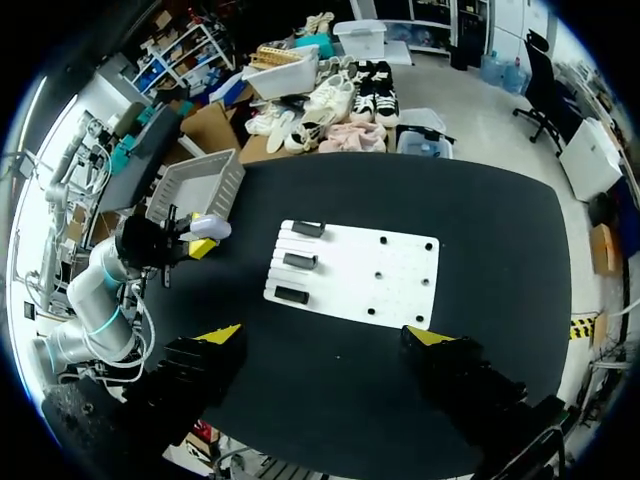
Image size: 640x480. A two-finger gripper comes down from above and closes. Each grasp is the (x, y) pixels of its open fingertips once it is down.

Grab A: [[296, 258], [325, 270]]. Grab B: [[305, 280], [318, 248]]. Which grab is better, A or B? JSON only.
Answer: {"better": "B", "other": "finger_hits_object"}

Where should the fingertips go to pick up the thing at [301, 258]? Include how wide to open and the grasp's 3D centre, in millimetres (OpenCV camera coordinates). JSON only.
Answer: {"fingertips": [[301, 274], [306, 252]], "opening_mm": 40, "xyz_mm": [-36, 22, 374]}

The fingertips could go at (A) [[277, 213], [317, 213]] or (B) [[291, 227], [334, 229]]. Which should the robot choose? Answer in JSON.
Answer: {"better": "B", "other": "misses"}

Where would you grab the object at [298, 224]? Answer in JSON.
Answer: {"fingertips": [[308, 242], [314, 221]]}

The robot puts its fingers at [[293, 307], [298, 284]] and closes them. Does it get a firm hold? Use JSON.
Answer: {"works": true}

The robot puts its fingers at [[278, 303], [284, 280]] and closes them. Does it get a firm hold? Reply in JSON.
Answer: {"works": true}

